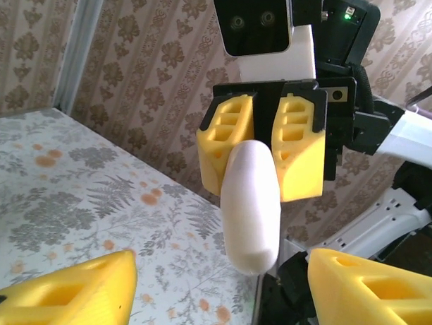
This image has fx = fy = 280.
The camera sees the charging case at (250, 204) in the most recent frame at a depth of 10.0cm.
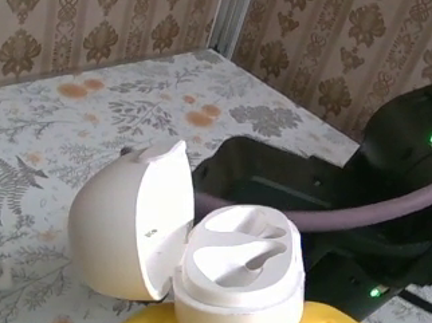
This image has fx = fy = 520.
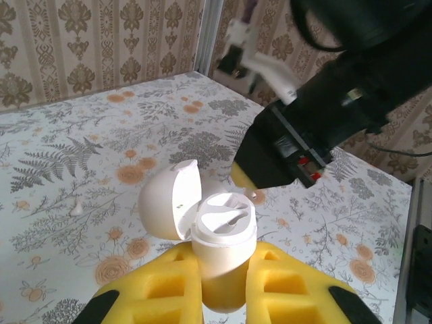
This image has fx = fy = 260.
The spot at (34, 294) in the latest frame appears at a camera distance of 27.8cm.
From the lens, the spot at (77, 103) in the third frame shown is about 57.4cm away.
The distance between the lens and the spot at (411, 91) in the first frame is 63.2cm.
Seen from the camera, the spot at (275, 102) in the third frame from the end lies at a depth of 18.1cm.
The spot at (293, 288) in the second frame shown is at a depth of 8.0cm.
